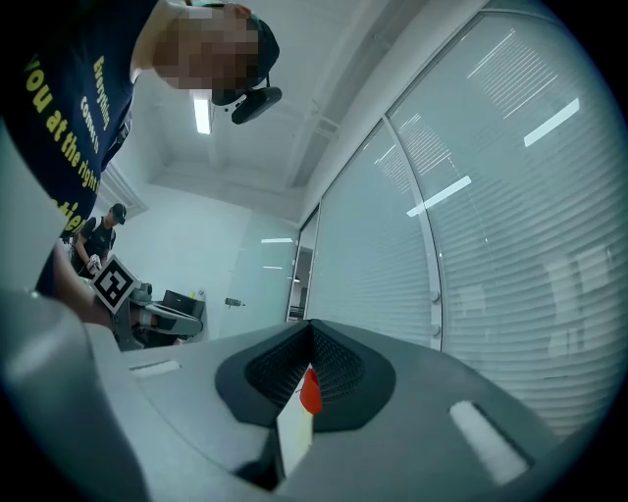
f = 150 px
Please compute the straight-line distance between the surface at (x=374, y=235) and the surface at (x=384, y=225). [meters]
approx 0.08 m
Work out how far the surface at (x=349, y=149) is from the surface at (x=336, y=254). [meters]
Roughly 1.01 m in a straight line.
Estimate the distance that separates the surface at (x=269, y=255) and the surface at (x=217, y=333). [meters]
That's roughly 1.33 m.
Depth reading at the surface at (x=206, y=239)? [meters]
I'd estimate 1.91 m.
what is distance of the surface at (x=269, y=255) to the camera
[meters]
2.08 m, roughly.
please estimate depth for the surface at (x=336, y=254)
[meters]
About 1.05 m from the camera.
